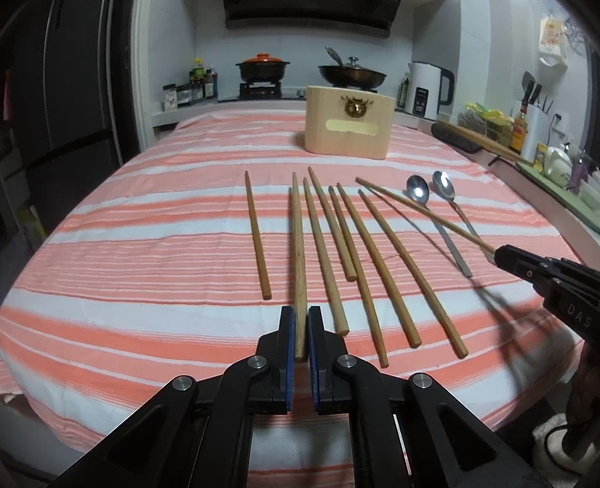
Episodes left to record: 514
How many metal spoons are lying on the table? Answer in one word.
Two
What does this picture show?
Robot grippers reach over a cloth-covered kitchen table holding wooden chopsticks, metal spoons and a pale box, with cookware on the counter behind.
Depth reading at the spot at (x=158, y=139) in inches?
About 30.7 inches.
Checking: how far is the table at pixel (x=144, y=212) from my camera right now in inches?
About 9.8 inches.
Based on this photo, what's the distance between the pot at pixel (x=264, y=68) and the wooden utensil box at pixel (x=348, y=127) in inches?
About 29.8 inches.
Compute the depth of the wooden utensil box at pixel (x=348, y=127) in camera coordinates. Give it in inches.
About 15.5 inches.
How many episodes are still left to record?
514 episodes
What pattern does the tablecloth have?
Horizontal stripes
